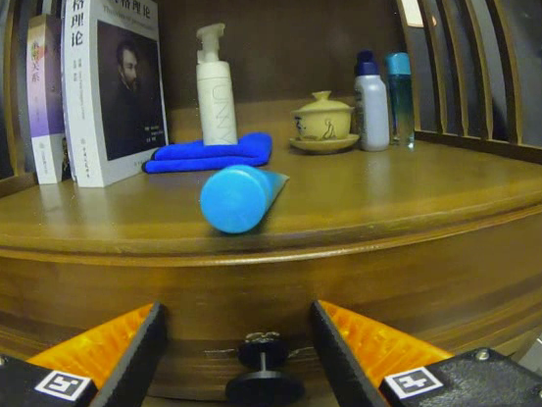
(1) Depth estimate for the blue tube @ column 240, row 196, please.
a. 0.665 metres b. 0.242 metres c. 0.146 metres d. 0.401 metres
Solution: c. 0.146 metres
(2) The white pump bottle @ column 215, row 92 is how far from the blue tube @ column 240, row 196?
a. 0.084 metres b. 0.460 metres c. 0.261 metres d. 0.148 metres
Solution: c. 0.261 metres
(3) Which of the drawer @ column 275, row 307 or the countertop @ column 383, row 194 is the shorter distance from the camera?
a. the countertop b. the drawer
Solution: b. the drawer
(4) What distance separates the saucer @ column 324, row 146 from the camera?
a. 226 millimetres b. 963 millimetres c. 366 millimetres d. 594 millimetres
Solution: c. 366 millimetres
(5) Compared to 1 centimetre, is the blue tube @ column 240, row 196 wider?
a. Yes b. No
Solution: a. Yes
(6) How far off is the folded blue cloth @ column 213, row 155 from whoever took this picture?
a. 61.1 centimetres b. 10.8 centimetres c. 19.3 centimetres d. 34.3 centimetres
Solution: d. 34.3 centimetres
